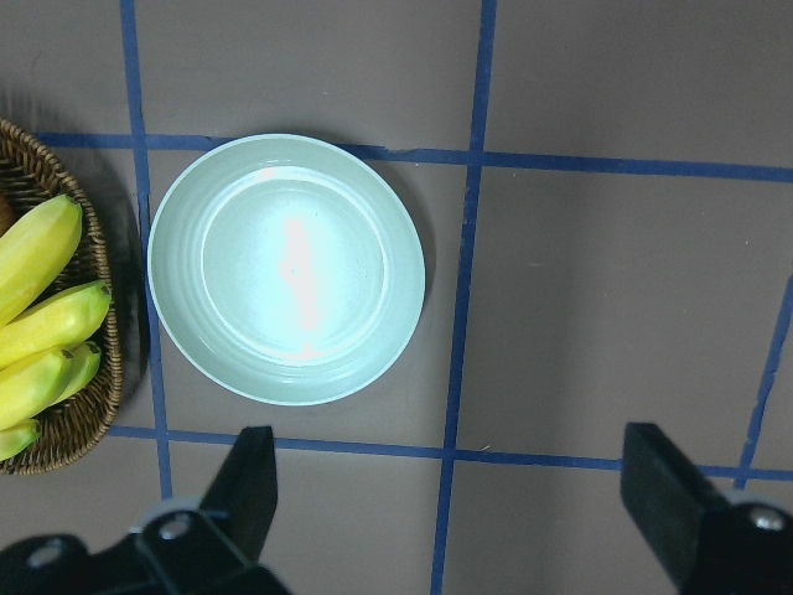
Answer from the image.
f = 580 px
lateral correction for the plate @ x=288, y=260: left
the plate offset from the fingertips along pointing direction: 11in
